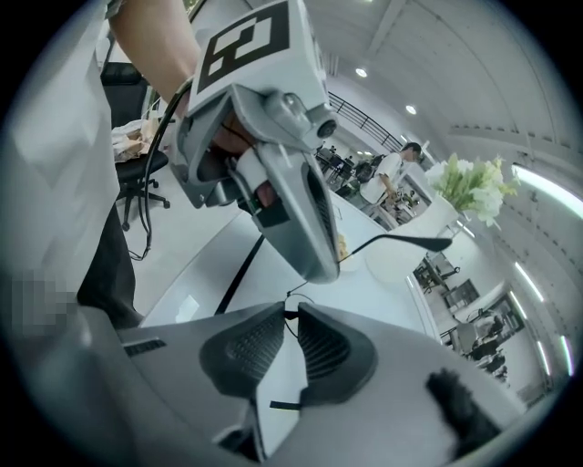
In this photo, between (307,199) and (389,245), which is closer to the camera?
(307,199)

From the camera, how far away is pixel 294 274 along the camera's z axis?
0.172 m

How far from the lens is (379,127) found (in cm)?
417.8

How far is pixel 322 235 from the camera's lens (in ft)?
0.362

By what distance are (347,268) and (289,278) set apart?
4.39 inches

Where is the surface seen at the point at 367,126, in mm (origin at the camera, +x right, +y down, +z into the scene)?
(3008, -4393, 4332)

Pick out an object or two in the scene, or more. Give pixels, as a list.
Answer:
- glasses [427,243]

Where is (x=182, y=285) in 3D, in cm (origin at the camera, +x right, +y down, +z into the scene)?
(-9.9, 4.6, 9.7)

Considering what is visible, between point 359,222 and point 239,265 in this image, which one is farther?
point 359,222

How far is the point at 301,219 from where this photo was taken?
0.101 meters

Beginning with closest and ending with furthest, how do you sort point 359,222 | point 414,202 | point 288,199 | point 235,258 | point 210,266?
point 288,199 < point 210,266 < point 235,258 < point 359,222 < point 414,202

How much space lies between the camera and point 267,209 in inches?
4.14

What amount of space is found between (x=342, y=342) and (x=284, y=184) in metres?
0.097

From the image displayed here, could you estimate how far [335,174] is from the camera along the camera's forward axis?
381.1 centimetres

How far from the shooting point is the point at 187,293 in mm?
95

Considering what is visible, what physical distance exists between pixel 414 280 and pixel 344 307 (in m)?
0.428

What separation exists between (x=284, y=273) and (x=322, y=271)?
0.215 ft

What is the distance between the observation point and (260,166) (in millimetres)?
94
